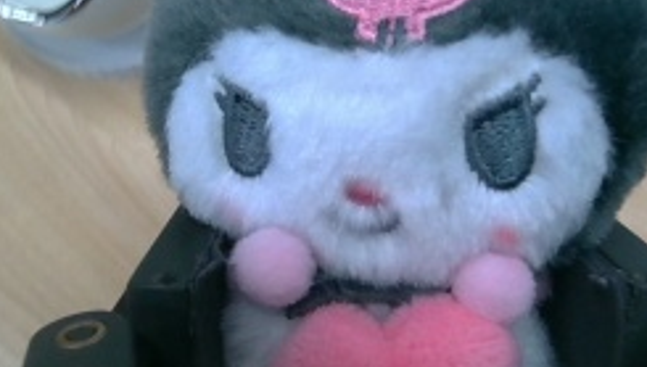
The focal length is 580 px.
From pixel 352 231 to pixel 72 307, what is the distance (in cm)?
28.8

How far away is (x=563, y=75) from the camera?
64 millimetres

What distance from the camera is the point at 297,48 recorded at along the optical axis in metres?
0.066

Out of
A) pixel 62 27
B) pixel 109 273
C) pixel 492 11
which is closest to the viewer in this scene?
pixel 492 11

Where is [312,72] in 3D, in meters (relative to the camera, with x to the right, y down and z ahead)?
(-0.001, -0.013, 0.066)

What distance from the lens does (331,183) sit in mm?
67

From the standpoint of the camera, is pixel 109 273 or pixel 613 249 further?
pixel 109 273

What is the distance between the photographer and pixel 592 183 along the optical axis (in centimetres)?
6.7

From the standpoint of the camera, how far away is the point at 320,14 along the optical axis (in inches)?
2.56

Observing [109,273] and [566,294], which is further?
[109,273]

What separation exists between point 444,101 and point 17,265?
0.320 m

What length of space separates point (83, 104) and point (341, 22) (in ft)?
1.025

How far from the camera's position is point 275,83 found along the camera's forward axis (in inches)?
2.62

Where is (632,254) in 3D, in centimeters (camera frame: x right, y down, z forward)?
(4.1, 0.9, 7.5)

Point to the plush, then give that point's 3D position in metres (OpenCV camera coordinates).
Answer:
(386,180), at (0.007, 0.000, 0.066)

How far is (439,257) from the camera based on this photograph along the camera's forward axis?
2.71 inches

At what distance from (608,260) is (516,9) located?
0.118 ft

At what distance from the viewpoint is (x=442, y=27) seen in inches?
2.49
